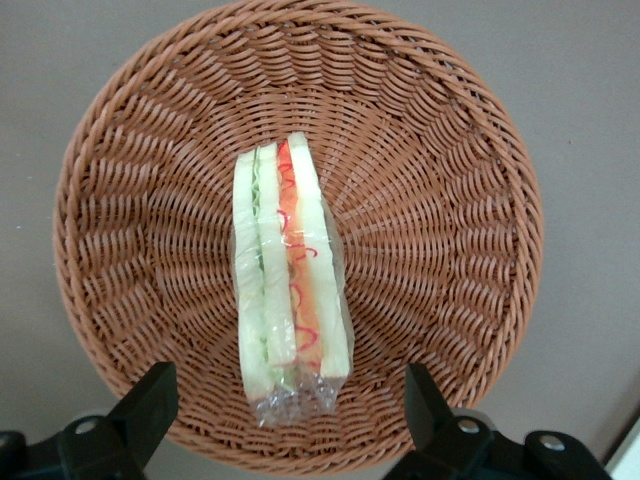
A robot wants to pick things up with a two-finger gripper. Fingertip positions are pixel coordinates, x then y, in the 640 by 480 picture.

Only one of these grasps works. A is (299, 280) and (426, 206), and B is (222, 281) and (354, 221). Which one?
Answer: B

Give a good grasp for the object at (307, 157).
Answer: [[215, 278], [361, 250]]

